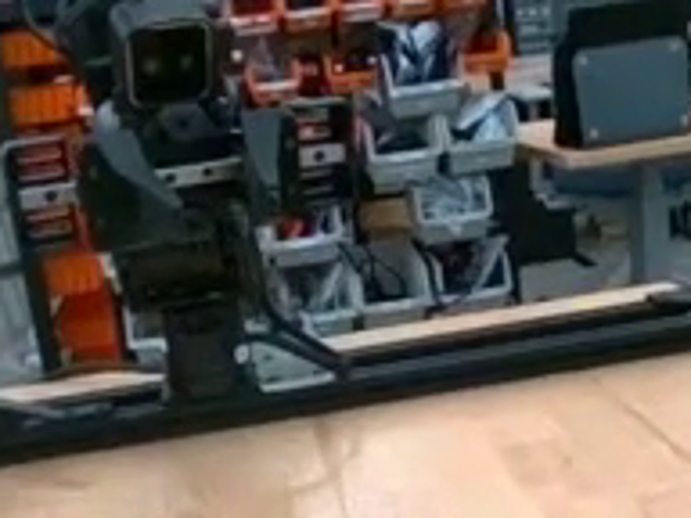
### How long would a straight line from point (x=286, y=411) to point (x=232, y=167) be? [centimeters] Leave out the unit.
20.1

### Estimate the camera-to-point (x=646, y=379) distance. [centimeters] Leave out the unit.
72.5

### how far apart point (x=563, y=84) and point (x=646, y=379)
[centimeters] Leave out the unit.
159.6

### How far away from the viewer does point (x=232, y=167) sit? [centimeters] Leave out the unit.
60.3

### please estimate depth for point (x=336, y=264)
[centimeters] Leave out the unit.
231.8

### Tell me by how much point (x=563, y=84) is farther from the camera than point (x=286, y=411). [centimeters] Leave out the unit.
151.4

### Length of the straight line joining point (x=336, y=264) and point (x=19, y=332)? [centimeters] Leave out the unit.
90.1

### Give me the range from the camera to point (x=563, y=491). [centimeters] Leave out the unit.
57.8

